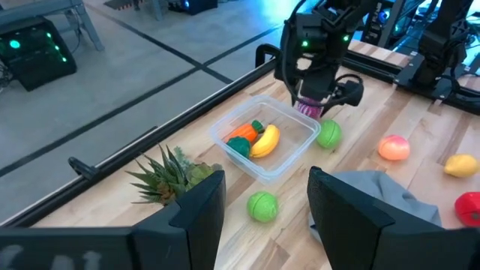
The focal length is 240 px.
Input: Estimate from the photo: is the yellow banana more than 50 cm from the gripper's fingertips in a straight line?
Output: no
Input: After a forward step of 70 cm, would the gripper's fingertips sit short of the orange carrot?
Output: no
